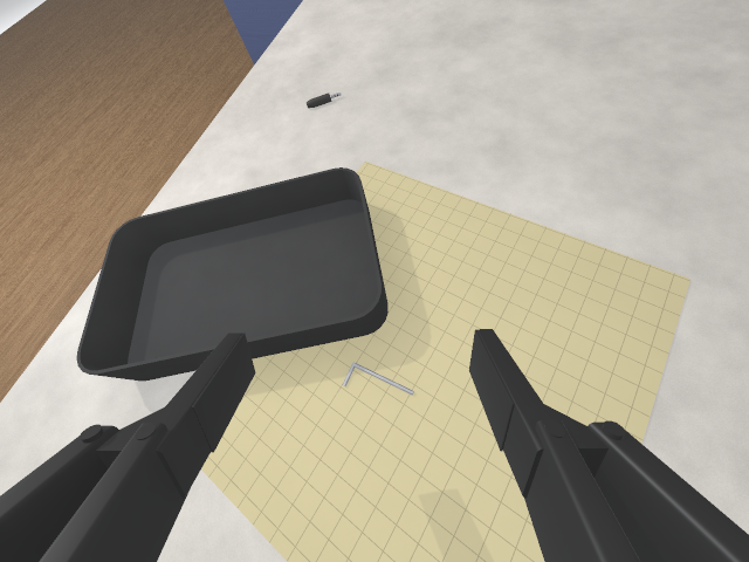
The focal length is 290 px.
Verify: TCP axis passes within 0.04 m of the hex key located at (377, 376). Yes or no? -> no
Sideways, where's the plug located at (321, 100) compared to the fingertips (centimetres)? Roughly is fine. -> 6 cm to the left
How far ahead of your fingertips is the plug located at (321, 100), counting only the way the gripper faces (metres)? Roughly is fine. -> roughly 0.32 m
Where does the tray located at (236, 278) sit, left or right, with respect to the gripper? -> left
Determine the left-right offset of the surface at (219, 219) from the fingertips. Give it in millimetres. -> 149 mm to the left
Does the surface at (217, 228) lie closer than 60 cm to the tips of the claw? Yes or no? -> yes
